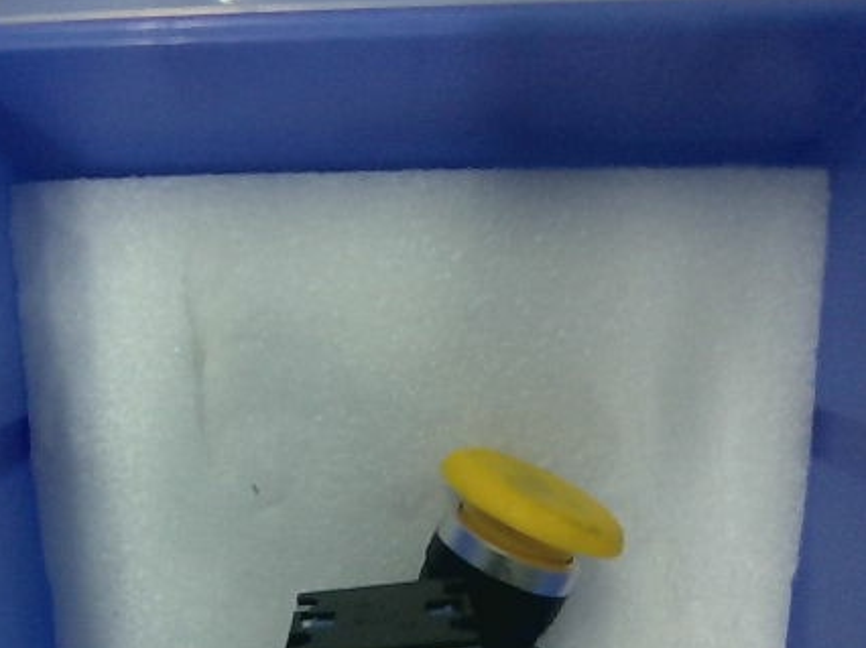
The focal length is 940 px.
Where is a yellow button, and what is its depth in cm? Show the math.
Pixel: (523, 498)
Opposite edges: (447, 480), (618, 524)
Span in the image = sqrt((618 - 447)**2 + (524 - 480)**2) = 177 px
True span ~ 3.5 cm
Depth = focal length * true span / span in the image = 940 * 3.5 / 177 = 18.6 cm
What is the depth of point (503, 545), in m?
0.18
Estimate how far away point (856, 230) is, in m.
0.18
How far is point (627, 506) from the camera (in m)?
0.21
